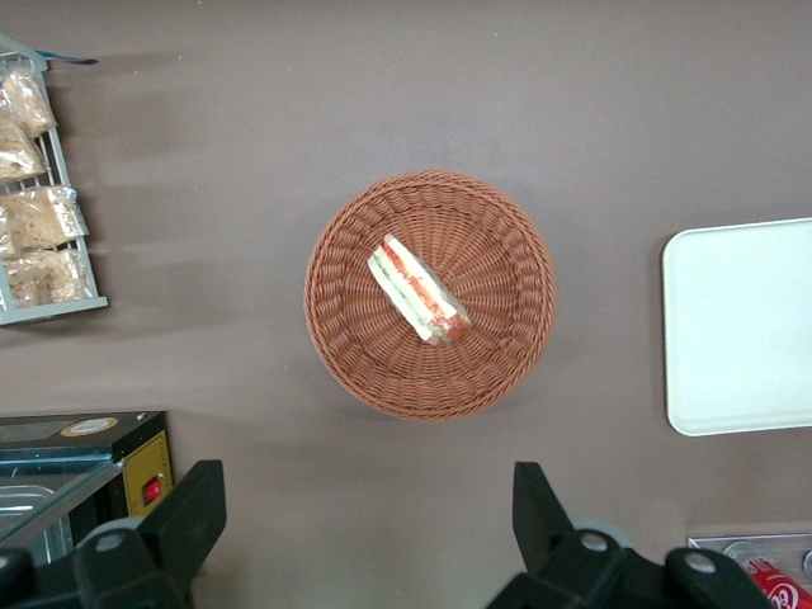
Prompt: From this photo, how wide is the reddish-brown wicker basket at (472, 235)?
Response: Roughly 292 millimeters.

